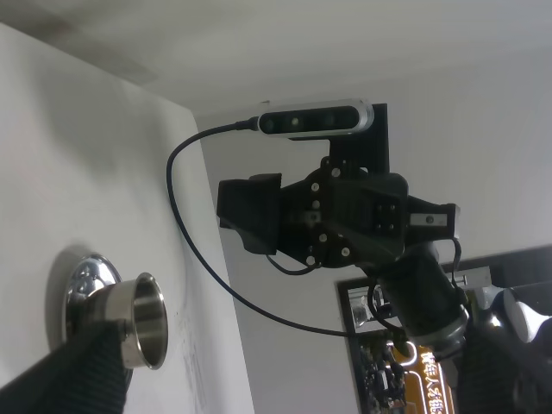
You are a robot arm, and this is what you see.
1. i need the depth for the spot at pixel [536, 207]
36.3 inches
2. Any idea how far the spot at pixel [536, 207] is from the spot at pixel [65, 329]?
33.4 inches
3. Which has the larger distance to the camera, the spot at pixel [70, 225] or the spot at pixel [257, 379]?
The spot at pixel [257, 379]
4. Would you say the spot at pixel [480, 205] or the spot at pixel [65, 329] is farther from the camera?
The spot at pixel [480, 205]
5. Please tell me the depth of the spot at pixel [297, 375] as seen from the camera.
36.2 inches
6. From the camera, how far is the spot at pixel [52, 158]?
12.8 inches
